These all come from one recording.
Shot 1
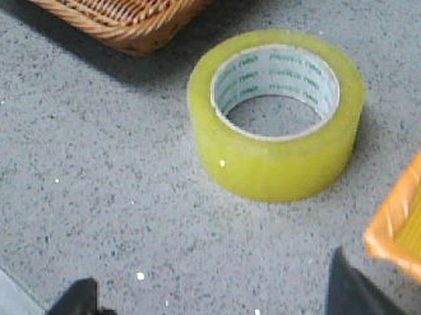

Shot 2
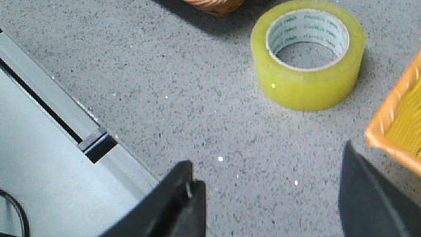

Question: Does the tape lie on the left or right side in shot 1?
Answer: Right

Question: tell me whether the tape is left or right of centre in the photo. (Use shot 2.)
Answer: Right

